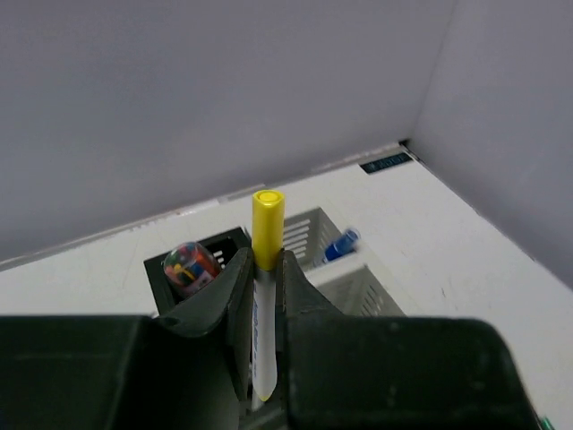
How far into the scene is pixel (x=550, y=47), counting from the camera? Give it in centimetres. 46.9 cm
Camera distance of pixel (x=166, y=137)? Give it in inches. 20.2 in
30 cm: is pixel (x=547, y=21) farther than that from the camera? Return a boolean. True
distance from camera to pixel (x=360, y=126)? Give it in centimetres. 67.2 cm
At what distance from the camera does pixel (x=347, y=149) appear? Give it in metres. 0.699 m
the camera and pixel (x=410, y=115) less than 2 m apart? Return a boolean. True
